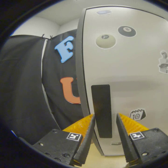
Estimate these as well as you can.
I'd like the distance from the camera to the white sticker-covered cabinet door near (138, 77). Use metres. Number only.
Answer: 0.118
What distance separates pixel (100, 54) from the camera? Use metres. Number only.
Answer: 0.141
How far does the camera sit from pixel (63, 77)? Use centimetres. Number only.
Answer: 85.2
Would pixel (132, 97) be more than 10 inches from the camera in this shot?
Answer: no
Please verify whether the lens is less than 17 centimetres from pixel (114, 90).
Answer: yes
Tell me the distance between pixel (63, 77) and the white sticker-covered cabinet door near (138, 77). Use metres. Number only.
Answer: 0.812
